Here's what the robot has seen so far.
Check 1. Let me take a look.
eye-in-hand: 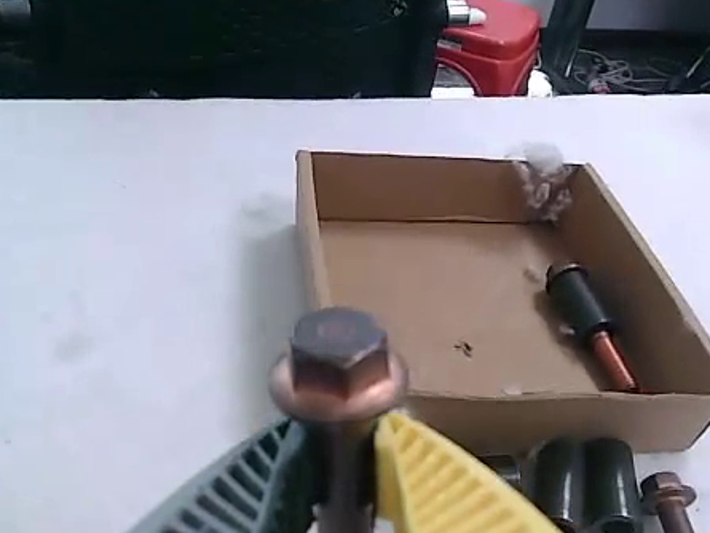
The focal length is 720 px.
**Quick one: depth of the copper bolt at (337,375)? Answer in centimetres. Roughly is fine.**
11

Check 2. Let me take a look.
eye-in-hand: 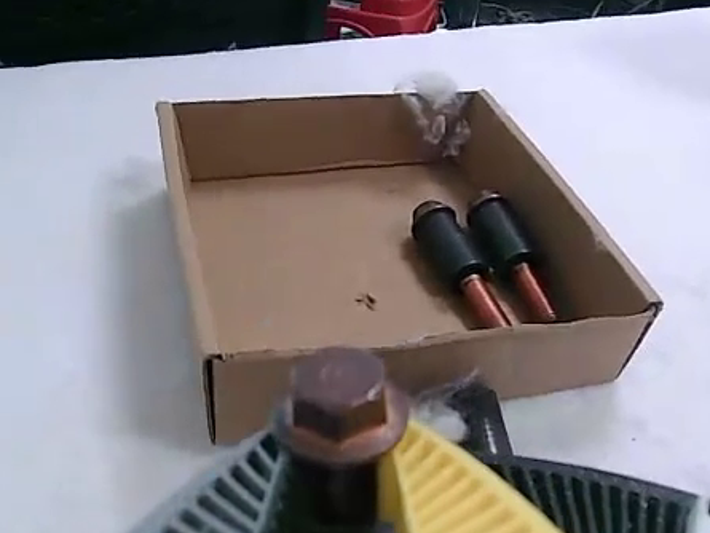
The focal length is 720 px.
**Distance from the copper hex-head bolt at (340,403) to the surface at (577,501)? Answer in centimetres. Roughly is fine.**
5

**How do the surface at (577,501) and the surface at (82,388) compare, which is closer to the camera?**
surface at (577,501)

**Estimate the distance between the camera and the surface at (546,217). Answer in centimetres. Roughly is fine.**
34

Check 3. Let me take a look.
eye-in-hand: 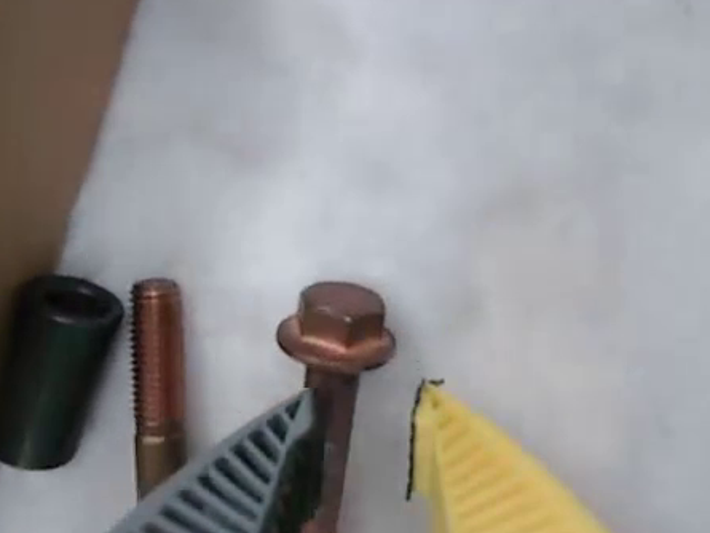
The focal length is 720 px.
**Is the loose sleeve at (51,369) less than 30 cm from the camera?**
Yes.

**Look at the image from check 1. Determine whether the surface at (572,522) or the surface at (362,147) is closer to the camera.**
surface at (572,522)

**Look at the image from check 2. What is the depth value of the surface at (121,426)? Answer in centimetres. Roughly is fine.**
26

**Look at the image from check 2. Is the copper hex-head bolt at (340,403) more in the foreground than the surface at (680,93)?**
Yes.

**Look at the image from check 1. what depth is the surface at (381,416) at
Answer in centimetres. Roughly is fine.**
11

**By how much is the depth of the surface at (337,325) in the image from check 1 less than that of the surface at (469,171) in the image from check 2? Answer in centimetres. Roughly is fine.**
29

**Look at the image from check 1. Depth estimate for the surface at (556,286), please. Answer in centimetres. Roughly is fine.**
36

